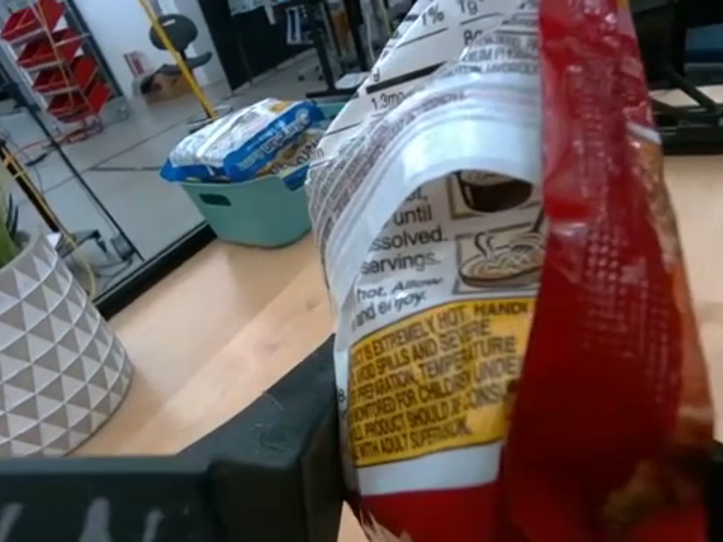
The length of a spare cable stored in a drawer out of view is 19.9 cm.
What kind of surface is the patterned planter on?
A light wooden tabletop
Report the depth value at the packet at pixel <497, 271>.
2.7 inches
Measure the packet at pixel <497, 271> to the spot at <466, 71>, straight line.
1.3 inches
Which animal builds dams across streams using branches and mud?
Beavers build dams across streams using branches and mud.
Estimate the camera's range to the spot at <184, 167>.
18.9 inches
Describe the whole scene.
A red and white food packet with printed instructions and a yellow warning label is held up close to the camera. Behind it are a teal bin with a blue and white package in it and a white and grey planter with a triangle pattern. Further back there is a grey floor with a chair and a rack of red bins.
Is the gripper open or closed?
The gripper looks partly open, with its jaws on either side of a red packet.
Between the spot at <190, 417> and the spot at <332, 471>, which is at greater depth?
the spot at <190, 417>
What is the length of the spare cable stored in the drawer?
The spare cable is 19.9 cm long.
